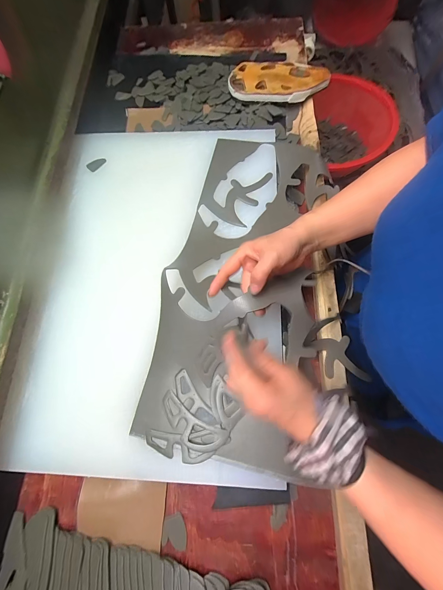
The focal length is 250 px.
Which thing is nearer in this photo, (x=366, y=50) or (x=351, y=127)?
(x=351, y=127)

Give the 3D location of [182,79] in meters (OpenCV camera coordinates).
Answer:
(-0.089, -0.496, 0.585)

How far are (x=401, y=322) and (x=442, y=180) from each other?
0.122m

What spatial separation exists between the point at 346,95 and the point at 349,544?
4.152 feet

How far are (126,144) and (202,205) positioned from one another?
0.669 ft

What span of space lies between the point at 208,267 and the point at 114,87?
0.543m

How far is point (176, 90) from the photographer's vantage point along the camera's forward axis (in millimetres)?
578

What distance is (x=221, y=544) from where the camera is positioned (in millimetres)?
339

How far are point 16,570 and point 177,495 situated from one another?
0.715ft

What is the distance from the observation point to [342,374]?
0.379 m

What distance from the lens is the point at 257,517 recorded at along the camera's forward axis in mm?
349

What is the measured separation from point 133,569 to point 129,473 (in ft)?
0.389

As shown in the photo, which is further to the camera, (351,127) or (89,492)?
(351,127)

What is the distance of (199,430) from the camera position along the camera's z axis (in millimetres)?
339

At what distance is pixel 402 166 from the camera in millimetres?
319

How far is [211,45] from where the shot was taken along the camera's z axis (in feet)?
2.064

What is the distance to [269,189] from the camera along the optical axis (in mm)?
455

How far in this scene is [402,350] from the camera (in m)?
0.202

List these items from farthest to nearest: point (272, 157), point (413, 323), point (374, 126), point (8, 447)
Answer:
point (374, 126) > point (272, 157) > point (8, 447) > point (413, 323)

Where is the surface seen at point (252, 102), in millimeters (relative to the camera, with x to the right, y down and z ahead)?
(66, -415, 548)

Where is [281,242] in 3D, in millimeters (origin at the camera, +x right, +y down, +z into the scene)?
(74, -65, 314)

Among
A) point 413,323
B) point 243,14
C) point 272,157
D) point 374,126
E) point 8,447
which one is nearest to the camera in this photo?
point 413,323

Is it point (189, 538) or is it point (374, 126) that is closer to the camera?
point (189, 538)
